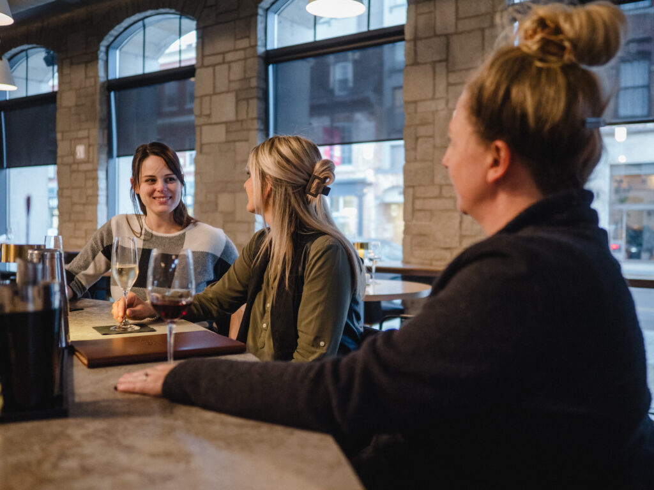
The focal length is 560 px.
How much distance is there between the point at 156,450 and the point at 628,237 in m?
4.29

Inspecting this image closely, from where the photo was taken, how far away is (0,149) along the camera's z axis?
792cm

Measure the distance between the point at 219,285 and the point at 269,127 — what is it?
390 centimetres

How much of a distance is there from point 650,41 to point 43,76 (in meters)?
7.14

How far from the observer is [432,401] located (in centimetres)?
75

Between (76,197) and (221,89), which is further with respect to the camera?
(76,197)

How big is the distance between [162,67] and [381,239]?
10.8 ft

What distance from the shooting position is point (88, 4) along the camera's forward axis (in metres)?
6.58

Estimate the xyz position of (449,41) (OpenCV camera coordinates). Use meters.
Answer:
(0.98, -1.62, 4.43)

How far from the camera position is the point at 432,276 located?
439 cm

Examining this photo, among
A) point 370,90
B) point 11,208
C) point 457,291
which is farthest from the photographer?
point 11,208

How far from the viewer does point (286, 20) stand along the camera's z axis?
5531mm

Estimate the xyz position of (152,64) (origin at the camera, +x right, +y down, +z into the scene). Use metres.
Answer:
(-2.02, -2.10, 6.45)

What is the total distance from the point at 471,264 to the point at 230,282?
1.29m

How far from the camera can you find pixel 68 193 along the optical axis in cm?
700

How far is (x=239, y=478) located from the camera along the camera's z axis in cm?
64

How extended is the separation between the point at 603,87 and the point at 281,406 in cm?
71

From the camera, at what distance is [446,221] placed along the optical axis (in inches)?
177

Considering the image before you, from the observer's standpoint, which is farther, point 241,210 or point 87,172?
point 87,172

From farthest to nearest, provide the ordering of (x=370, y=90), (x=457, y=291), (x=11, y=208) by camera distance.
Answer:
1. (x=11, y=208)
2. (x=370, y=90)
3. (x=457, y=291)

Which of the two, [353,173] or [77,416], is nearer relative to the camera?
[77,416]

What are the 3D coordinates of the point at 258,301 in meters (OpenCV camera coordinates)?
(-0.23, 0.19, 1.84)

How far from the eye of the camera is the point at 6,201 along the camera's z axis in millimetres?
8047
